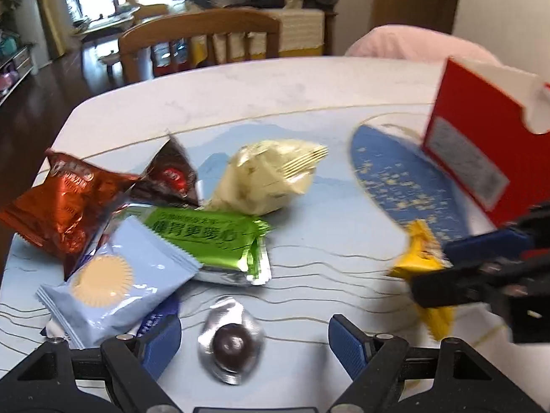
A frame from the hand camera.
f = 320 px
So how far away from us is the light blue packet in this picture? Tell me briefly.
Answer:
Approximately 16.3 centimetres.
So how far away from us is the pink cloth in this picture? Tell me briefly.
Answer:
Approximately 62.7 centimetres.
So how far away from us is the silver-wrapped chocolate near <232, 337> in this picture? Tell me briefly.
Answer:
Approximately 15.8 centimetres.
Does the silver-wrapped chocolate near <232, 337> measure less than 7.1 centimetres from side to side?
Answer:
Yep.
